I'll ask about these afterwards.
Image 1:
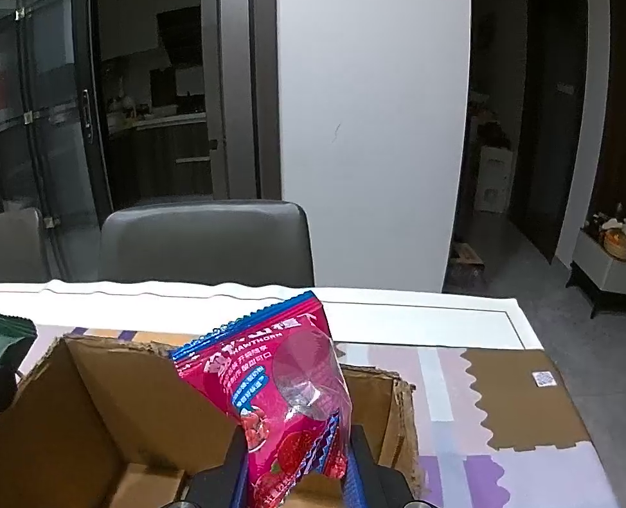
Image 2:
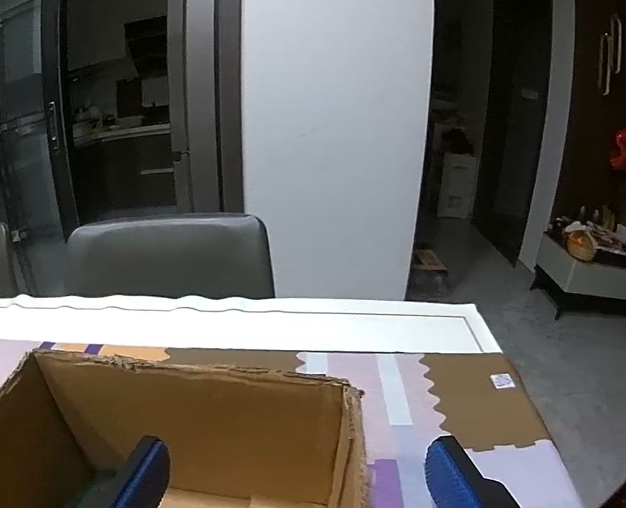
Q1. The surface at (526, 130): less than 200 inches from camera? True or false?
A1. true

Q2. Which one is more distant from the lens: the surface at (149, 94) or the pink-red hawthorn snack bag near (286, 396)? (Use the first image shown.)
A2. the surface at (149, 94)

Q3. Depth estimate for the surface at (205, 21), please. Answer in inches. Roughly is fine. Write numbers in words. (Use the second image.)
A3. forty-seven inches

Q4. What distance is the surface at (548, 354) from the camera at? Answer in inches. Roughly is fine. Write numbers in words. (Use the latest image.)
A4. sixty-seven inches

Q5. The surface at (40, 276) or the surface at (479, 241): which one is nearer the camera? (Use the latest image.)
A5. the surface at (40, 276)

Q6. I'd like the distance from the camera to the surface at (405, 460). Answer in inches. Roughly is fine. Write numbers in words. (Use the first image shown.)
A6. seven inches

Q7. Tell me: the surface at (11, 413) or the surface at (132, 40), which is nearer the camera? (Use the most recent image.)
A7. the surface at (11, 413)

